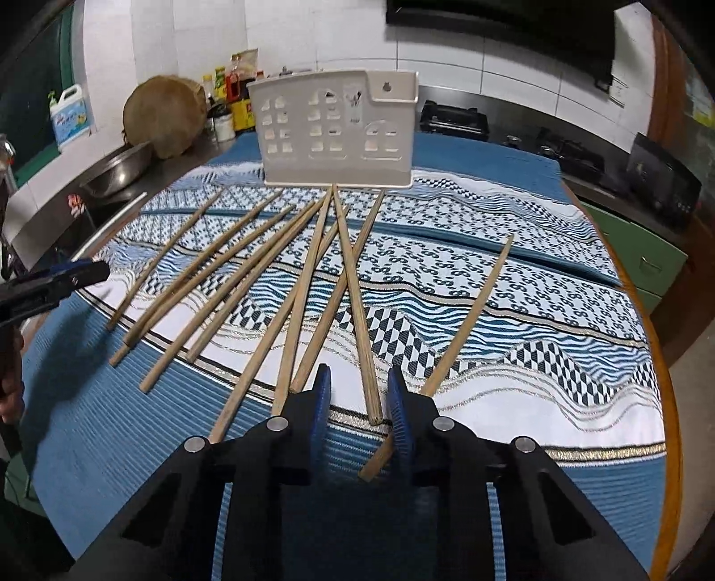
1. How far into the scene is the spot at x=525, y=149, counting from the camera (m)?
0.589
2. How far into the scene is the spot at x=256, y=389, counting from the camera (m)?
0.149
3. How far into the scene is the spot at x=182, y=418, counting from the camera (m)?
0.134
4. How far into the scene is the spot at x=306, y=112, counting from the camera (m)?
0.243
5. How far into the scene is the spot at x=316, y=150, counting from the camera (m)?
0.279
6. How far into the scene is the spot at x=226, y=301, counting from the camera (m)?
0.197
